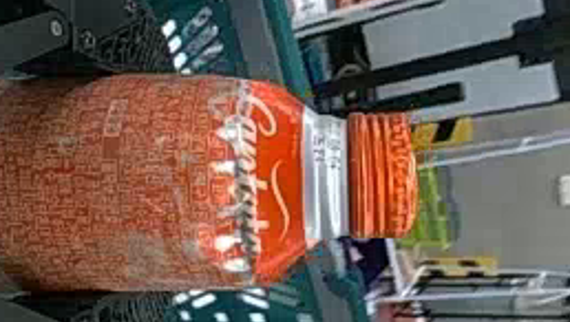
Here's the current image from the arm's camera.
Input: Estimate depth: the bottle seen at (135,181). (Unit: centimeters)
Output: 13.0 centimeters
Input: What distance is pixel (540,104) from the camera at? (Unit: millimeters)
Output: 1788 millimeters
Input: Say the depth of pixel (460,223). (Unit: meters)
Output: 2.075 meters
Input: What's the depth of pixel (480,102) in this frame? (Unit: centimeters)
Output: 190.4 centimeters
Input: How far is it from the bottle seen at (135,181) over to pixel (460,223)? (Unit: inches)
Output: 84.0 inches
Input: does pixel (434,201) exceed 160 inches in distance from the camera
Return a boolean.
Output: false
